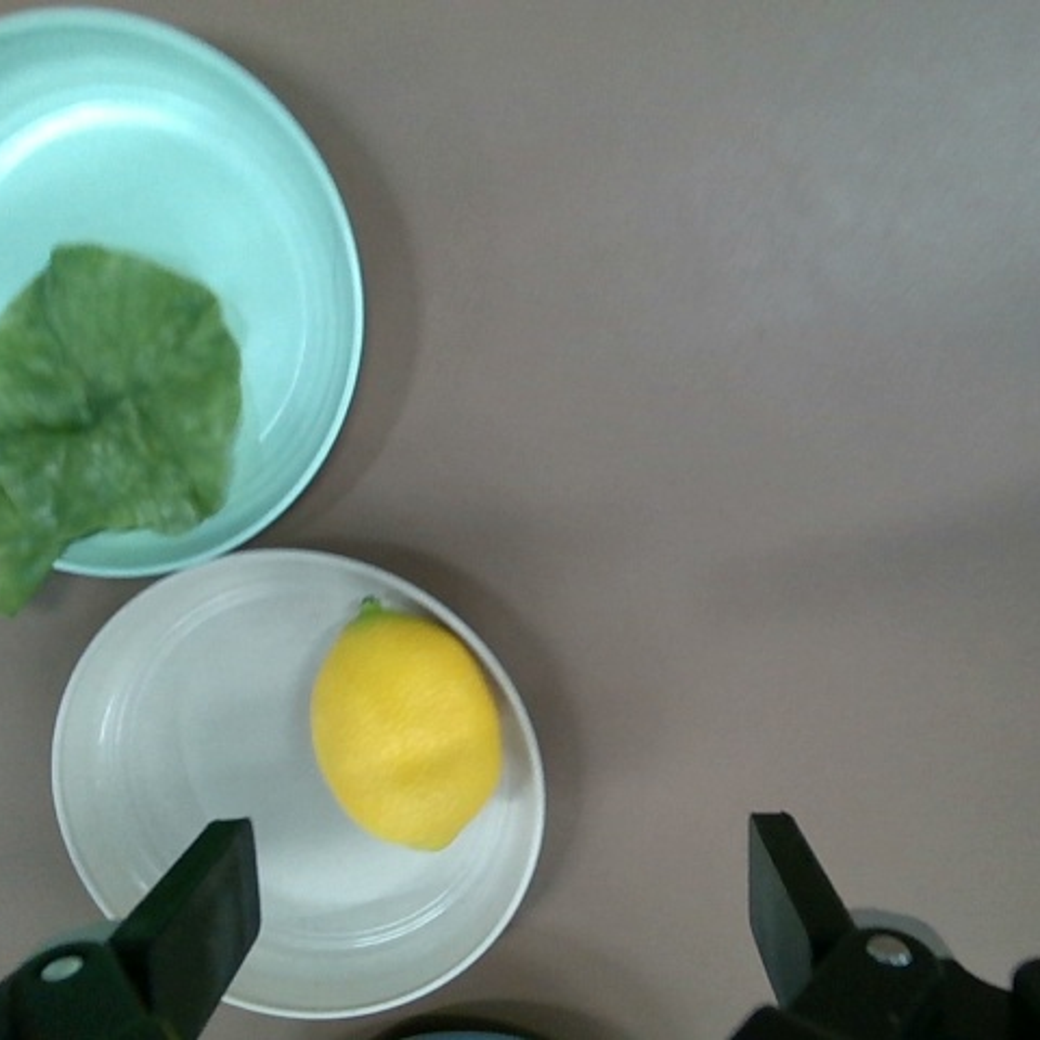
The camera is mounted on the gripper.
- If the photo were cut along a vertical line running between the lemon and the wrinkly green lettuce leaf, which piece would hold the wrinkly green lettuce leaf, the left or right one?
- left
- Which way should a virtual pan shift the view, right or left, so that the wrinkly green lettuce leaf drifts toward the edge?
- right
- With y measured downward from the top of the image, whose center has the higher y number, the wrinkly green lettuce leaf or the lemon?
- the lemon
